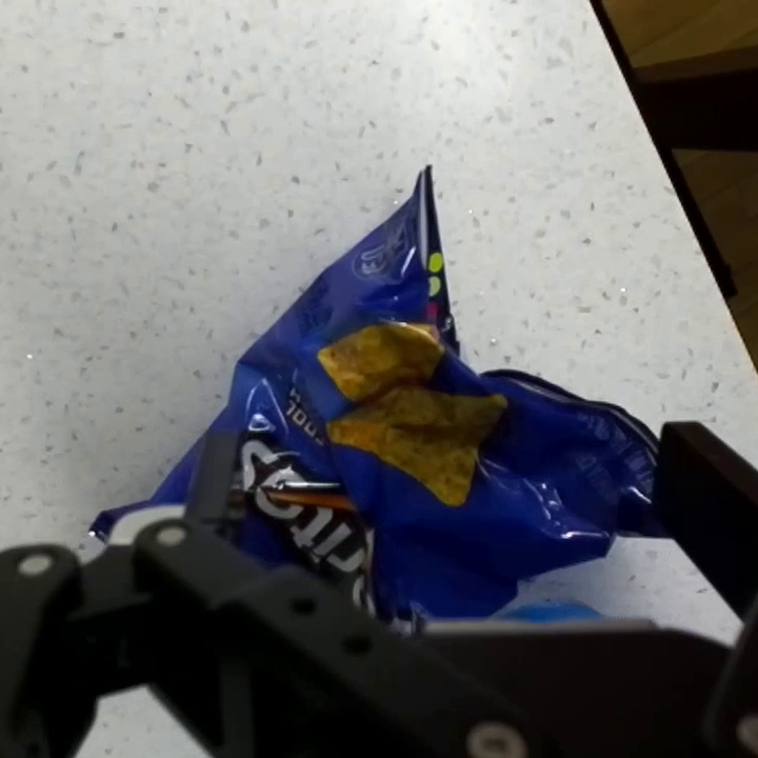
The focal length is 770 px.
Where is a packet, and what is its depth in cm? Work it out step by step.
Position in the image: (440, 480)
Opposite edges: (291, 307), (520, 579)
Span in the image = √((520 - 291)² + (579 - 307)²) = 356 px
Physical span ≈ 10.2 cm
Distance = focal length · physical span / span in the image = 770 · 10.2 / 356 = 22.1 cm
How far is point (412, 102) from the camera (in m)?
0.219
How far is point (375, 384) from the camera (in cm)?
19.2
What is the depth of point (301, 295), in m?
0.217
